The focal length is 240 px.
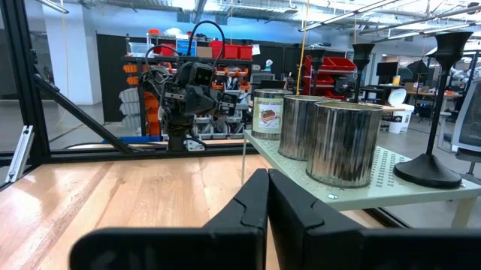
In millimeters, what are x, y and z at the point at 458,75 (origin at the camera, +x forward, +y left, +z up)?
(4983, -4528, 1260)

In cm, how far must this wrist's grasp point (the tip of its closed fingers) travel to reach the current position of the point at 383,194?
20.4

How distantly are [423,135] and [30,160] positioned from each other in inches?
223.66

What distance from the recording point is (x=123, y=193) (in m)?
0.514

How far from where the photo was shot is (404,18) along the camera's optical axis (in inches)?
200.05

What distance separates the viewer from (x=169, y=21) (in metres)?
5.000

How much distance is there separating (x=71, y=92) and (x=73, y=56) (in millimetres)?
663

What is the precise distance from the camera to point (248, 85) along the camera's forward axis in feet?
7.720

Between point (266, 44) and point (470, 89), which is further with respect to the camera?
point (266, 44)

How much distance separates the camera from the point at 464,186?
0.276 metres

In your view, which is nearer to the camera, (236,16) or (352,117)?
(352,117)

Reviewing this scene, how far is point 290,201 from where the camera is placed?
0.236ft

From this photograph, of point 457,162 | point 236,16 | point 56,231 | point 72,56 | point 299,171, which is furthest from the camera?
point 236,16

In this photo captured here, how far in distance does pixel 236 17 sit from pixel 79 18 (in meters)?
2.959

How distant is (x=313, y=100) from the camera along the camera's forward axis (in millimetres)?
338

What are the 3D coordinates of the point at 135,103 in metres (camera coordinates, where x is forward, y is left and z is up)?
(2.625, 1.158, 0.355)

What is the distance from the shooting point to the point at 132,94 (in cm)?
260.2

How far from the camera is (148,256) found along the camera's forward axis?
3.5 cm

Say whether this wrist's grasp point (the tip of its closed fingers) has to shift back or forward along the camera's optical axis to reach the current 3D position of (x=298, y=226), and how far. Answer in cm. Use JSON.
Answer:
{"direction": "back", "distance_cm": 4.7}

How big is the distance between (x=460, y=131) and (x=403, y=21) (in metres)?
3.980

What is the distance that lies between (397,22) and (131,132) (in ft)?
18.650

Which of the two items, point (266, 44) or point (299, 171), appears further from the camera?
point (266, 44)

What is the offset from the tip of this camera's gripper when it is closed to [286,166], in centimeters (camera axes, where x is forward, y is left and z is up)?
(21.1, -4.9, -2.1)

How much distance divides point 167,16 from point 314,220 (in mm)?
5732

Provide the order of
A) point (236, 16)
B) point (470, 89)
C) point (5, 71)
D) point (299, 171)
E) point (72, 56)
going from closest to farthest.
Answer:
1. point (299, 171)
2. point (5, 71)
3. point (470, 89)
4. point (72, 56)
5. point (236, 16)

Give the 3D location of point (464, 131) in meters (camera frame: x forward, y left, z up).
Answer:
(2.233, -2.078, 0.045)

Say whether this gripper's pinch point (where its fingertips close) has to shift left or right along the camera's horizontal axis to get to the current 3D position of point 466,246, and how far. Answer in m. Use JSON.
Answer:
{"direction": "right", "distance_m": 0.021}
